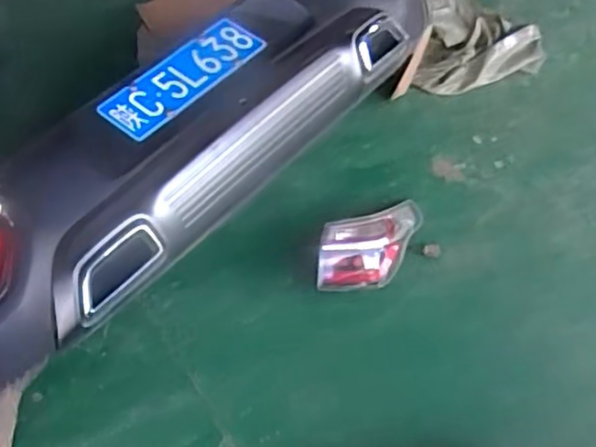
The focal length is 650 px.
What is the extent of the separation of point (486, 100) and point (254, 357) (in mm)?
1134

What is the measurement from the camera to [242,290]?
162.3cm

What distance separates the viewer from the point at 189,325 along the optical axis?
156.2 cm

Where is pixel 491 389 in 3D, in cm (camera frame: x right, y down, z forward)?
(44.5, 39.3, 159.5)

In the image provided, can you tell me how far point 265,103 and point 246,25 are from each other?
0.301 meters

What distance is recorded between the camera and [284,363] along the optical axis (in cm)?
157.1

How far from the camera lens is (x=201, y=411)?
1407 millimetres

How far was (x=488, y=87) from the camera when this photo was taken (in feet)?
7.146

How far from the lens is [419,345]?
5.402 ft

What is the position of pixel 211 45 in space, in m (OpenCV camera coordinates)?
(-0.200, -0.404, 1.507)

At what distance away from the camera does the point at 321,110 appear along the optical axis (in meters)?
1.545

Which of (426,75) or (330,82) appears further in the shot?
(426,75)

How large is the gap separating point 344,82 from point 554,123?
2.843 feet

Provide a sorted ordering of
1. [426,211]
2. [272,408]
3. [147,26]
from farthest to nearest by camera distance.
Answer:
[147,26], [426,211], [272,408]

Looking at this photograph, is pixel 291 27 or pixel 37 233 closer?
pixel 37 233

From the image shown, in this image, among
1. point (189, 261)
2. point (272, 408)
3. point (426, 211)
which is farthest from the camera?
point (426, 211)

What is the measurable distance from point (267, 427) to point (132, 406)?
31.1 cm

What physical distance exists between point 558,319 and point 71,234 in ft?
4.045

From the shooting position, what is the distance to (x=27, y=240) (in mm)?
1138

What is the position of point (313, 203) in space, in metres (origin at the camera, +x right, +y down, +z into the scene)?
(0.037, -0.053, 1.880)

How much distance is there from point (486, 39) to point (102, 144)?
1371mm

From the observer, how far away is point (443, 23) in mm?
2194
